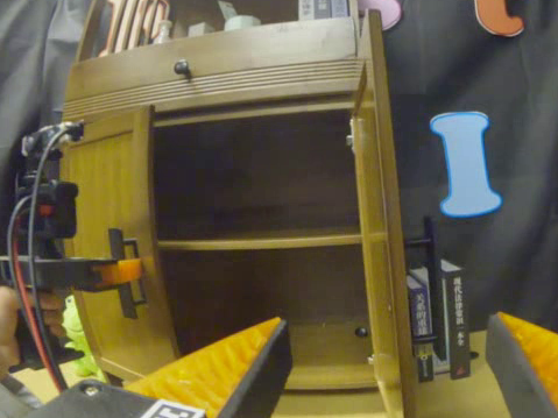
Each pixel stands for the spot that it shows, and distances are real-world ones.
distance from the point at <288, 64> to the point at <260, 59> is roughly 1.5 cm
Looking at the point at <288, 64> and the point at <199, 399>, the camera sits closer to the point at <199, 399>.
The point at <182, 76> appears at a camera distance of 18.0 cm.
